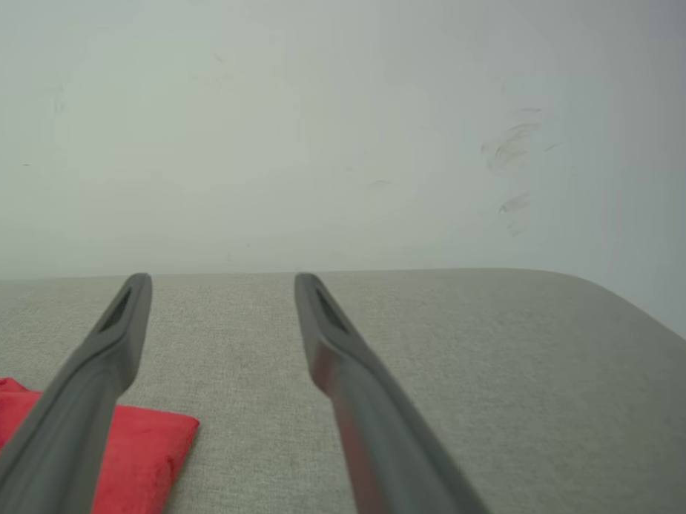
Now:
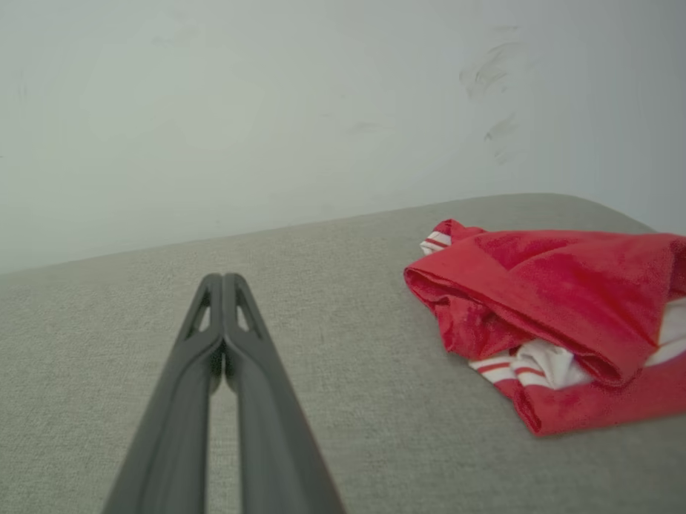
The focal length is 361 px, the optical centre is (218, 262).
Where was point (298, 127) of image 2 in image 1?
[321, 176]
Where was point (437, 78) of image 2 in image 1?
[459, 148]
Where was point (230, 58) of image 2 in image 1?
[264, 104]
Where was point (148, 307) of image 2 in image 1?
[160, 338]
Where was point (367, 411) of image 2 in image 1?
hidden
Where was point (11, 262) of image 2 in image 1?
[20, 267]
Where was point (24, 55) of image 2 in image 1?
[67, 74]
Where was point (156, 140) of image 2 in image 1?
[181, 170]
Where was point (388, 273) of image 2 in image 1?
[401, 336]
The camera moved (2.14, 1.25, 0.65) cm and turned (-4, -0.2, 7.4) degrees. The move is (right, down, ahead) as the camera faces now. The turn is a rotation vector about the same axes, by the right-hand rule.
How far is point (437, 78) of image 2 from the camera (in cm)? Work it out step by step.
Match in image 1: (459, 148)
Lens distortion: small
With the camera's turn undone = (459, 148) rotated by (4, 0.2, -7.4) degrees = (449, 88)
Parallax in x = 449 - 437 = 12 px
Pixels from centre = 449 - 218 = 231 px
Depth = (focal length * move right - pixels from centre * move ahead) / parallax = (361 * 2.14 - 231 * 0.65) / 12 = (772.54 - 150.15) / 12 = 622.39 / 12 = 51.9 cm
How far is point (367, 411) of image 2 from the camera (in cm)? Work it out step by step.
Match in image 1: hidden, so can't triangulate
Depth ~ 21.3 cm
